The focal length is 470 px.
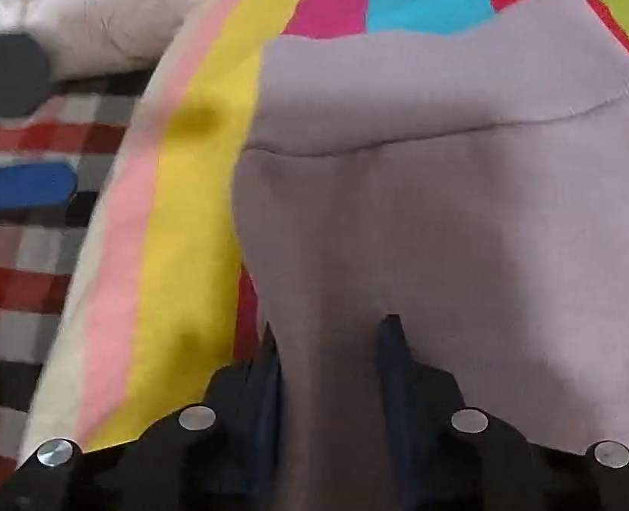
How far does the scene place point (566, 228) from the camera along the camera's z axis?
0.125 m

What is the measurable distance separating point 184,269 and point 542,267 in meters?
0.110

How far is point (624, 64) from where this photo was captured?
0.145 metres

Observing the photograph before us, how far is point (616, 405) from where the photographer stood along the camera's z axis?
0.321 feet

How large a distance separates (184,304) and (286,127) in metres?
0.067

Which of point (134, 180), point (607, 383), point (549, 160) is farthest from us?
point (134, 180)

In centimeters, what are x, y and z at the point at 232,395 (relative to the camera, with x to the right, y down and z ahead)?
(-1.6, 2.8, 8.8)

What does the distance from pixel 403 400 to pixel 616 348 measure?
6.6cm

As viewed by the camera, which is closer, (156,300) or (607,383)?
(607,383)

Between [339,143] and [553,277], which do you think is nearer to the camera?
[553,277]

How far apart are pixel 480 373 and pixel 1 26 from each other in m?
0.620

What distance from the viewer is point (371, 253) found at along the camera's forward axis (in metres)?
0.129

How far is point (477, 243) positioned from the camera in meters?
0.128

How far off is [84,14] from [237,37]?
0.341 metres

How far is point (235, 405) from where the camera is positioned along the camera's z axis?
0.085 metres

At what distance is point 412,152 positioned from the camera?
14.6cm

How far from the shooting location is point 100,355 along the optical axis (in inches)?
5.42

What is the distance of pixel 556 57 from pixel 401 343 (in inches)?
5.04

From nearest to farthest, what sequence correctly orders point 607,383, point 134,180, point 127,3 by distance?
point 607,383 < point 134,180 < point 127,3

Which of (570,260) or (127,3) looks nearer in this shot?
(570,260)

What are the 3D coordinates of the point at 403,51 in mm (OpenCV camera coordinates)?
(33, -78, 164)

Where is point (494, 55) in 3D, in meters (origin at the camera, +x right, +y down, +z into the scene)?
(0.068, -0.075, 0.156)

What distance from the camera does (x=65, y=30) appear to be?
0.432 metres
